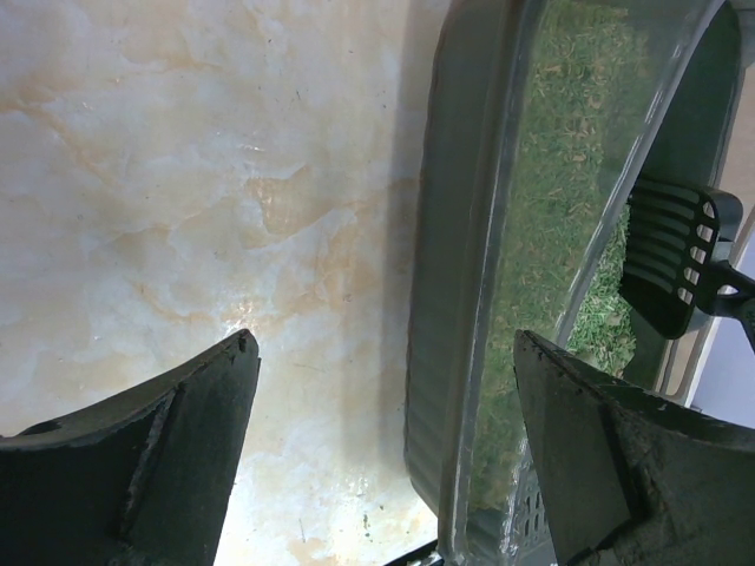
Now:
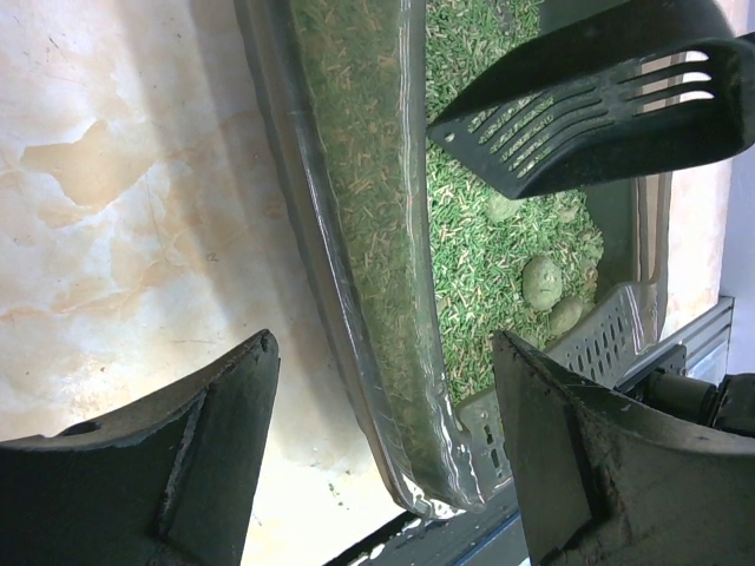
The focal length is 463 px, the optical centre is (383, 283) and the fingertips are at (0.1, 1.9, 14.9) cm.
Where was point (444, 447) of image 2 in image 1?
[509, 513]
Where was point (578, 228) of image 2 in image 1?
[618, 331]
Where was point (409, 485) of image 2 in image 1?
[460, 538]
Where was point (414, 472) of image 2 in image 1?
[469, 527]
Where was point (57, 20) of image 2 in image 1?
[307, 77]
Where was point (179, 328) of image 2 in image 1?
[304, 353]
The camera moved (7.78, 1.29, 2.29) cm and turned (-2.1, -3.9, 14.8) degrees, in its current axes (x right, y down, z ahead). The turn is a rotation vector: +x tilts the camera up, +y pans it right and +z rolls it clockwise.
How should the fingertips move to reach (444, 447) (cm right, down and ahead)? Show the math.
Same point in image 1: (509, 513)
Lens distortion: small
With the camera's turn undone = (509, 513) rotated by (2.1, 3.9, -14.8) degrees = (594, 454)
Disparity in x = 594 - 444 = 150 px
Pixels from centre = 594 - 383 = 211 px
Depth = (focal length × move right - pixels from centre × move ahead) / disparity = (463 × 7.78 - 211 × 2.29) / 150 = (3602.14 - 483.19) / 150 = 3118.95 / 150 = 20.8 cm
Right of the camera = (x - centre x) × depth / focal length = (444 - 383) × 20.8 / 463 = 2.7 cm
Down from the camera = (y - centre y) × depth / focal length = (447 - 283) × 20.8 / 463 = 7.4 cm
Offset = (right, down, depth) - fingertips = (2.7, 7.4, 20.8) - (0.1, 1.9, 14.9) = (2.6, 5.5, 5.9) cm
Between the fingers? no
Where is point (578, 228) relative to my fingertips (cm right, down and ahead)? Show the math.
Same point in image 1: (618, 331)
Lens distortion: small
With the camera's turn undone = (618, 331) rotated by (2.1, 3.9, -14.8) degrees = (661, 248)
Disparity in x = 661 - 578 = 83 px
Pixels from centre = 661 - 383 = 278 px
Depth = (focal length × move right - pixels from centre × move ahead) / disparity = (463 × 7.78 - 278 × 2.29) / 83 = (3602.14 - 636.62) / 83 = 2965.52 / 83 = 35.7 cm
Right of the camera ≈ 15.2 cm
Down from the camera ≈ -4.3 cm
Offset = (right, down, depth) - fingertips = (15.2, -4.3, 35.7) - (0.1, 1.9, 14.9) = (15.1, -6.2, 20.8) cm
Between the fingers? no
